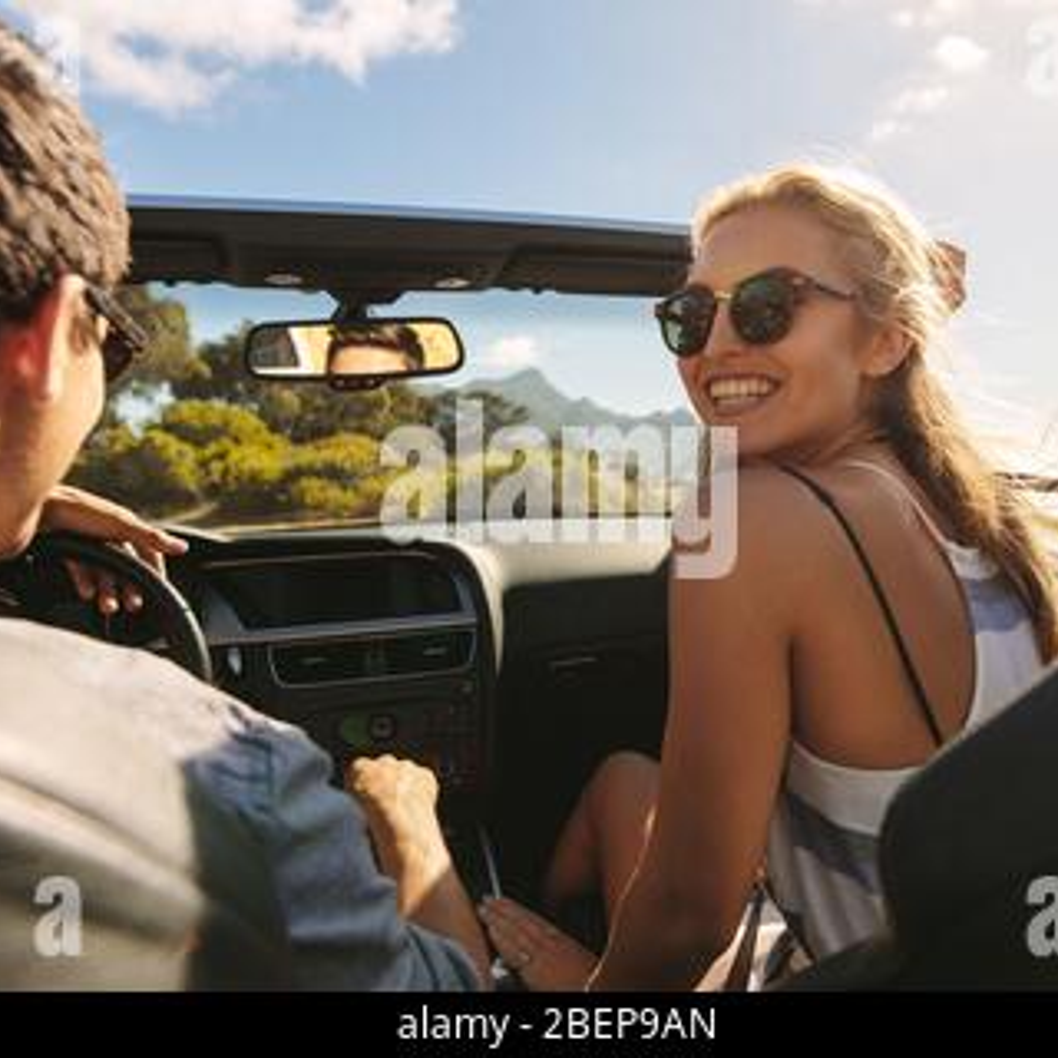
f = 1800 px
the white tank top at <854, 795> camera distance	4 feet
camera-to-spot at pixel <748, 686> distance	4 feet
the spot at pixel <841, 385> z distance from camera	5 feet
the woman with blonde hair at <808, 596> depth estimate	4 feet
estimated depth of the spot at pixel <894, 256>	5 feet
